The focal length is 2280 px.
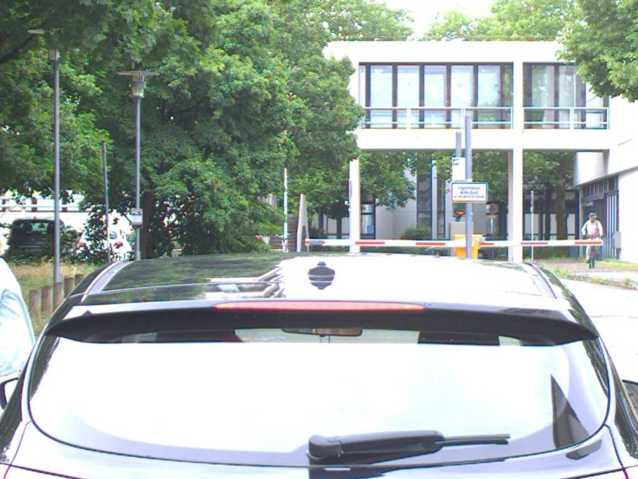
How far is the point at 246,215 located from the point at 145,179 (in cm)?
274

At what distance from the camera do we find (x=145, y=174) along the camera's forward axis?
187 feet

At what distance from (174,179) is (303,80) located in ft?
15.3

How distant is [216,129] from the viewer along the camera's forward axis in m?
57.1

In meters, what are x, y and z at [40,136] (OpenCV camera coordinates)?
(-6.02, -2.21, 49.32)

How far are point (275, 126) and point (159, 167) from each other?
3506 millimetres

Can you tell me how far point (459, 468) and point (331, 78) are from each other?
196ft

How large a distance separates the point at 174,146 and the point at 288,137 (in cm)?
395

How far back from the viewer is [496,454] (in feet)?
16.3

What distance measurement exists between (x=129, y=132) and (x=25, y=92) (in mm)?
10718

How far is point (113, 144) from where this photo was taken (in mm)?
49825

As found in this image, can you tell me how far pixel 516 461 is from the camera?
4894 mm

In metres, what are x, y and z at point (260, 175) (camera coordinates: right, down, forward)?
(-1.48, -1.59, 57.31)

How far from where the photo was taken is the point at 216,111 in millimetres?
57490

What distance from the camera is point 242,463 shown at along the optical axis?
5.00 meters

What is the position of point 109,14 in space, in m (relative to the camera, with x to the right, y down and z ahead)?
(-2.82, -3.00, 30.77)

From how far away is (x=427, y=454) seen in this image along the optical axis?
5.03 meters

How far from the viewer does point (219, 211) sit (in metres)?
59.9
